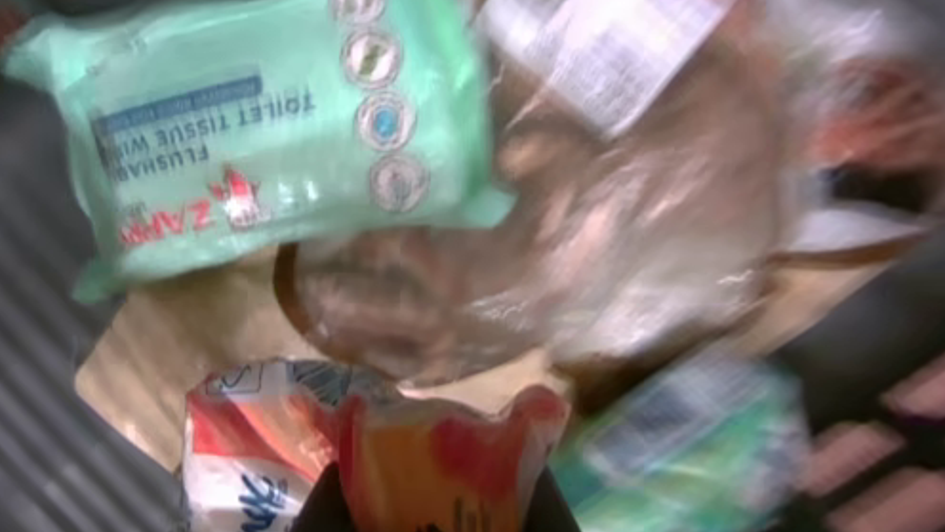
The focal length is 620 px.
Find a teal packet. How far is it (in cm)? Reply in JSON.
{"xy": [275, 102], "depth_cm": 14.4}
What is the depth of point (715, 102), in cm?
15.7
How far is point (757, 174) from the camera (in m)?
0.162
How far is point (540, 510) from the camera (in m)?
0.071
